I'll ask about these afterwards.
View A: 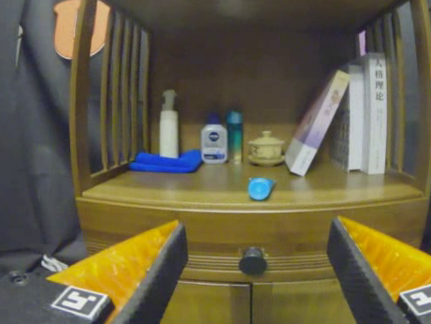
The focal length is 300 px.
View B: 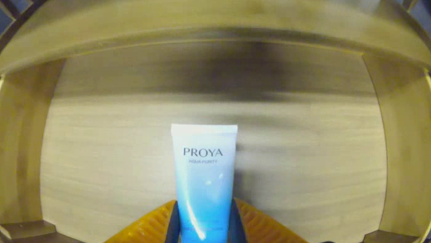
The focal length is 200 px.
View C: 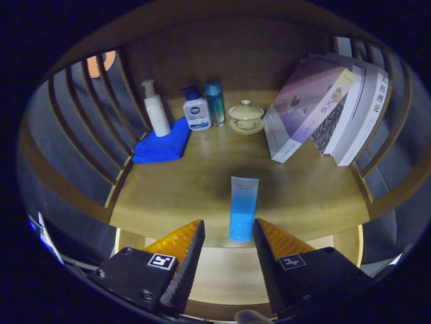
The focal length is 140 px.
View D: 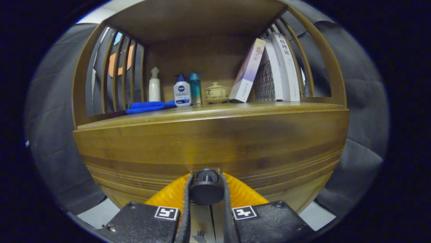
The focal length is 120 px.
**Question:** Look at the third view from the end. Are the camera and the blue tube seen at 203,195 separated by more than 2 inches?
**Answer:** yep

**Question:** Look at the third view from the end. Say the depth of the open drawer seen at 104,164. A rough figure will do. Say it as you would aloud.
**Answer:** seven inches

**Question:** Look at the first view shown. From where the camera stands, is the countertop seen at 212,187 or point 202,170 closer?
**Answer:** the countertop seen at 212,187

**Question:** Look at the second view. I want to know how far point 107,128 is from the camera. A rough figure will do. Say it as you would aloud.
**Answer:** eight inches

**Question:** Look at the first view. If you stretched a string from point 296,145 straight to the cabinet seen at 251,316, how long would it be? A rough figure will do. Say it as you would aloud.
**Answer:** sixteen inches

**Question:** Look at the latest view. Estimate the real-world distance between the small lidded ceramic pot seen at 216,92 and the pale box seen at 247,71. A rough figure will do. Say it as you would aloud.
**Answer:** five inches

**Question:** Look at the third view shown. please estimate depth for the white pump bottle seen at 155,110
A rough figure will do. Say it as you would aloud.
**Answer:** thirteen inches

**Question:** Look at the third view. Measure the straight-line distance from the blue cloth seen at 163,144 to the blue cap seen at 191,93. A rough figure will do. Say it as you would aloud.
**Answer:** six inches

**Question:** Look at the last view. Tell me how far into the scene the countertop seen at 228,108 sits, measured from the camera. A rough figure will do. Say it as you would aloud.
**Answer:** five inches

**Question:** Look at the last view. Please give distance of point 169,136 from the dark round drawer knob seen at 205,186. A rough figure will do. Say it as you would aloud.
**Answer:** three inches

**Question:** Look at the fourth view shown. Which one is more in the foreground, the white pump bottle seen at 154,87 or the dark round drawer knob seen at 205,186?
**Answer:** the dark round drawer knob

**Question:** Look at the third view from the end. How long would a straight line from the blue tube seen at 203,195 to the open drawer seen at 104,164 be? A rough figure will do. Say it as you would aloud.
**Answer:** five inches

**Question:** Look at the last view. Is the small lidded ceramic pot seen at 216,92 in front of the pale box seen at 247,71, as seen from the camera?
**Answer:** nope

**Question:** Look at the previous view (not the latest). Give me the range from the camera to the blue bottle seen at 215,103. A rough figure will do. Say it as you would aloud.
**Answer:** thirteen inches

